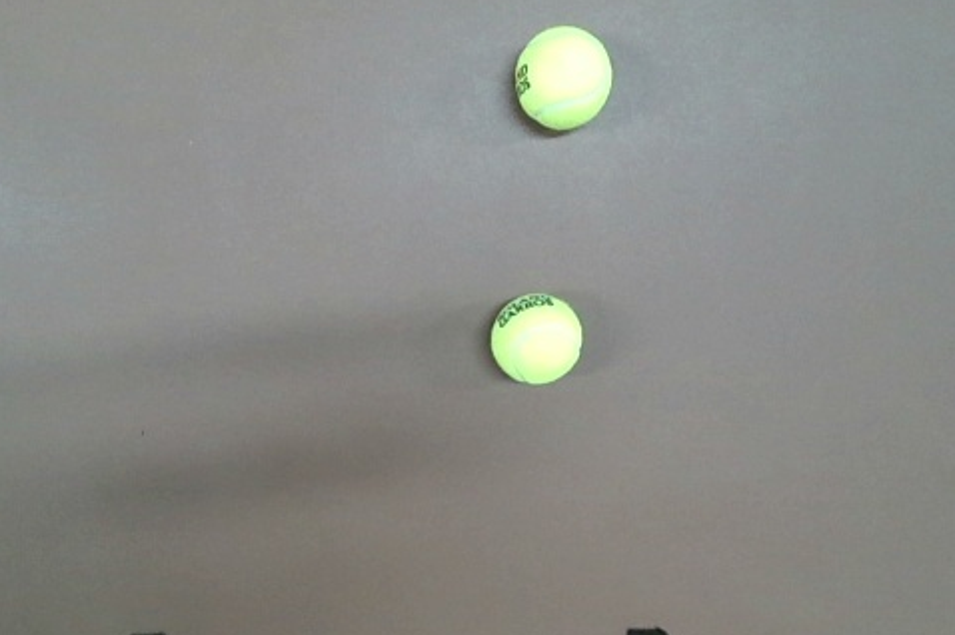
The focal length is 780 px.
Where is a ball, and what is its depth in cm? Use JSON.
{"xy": [562, 64], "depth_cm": 52.1}
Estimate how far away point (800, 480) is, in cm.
64.1
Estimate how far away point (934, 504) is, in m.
0.645
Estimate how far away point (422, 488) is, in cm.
64.4
